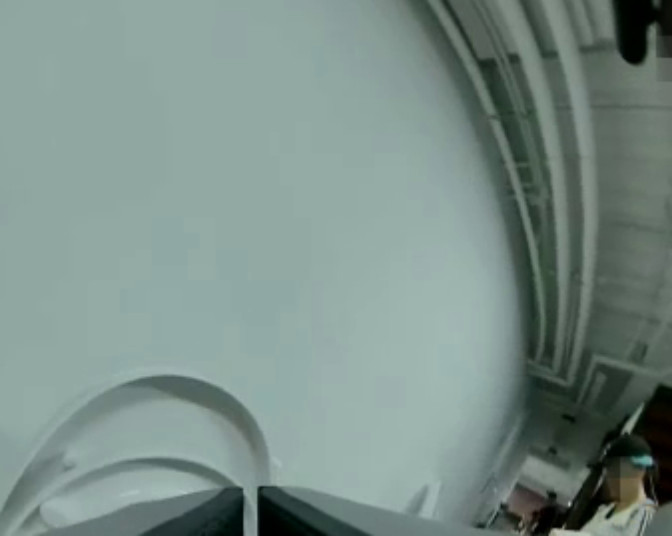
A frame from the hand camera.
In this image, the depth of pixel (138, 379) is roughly 26.7 cm.
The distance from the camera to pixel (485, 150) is 154.5 cm.
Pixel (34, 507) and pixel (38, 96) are 56.8 cm apart.
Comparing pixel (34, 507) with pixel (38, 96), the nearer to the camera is pixel (34, 507).
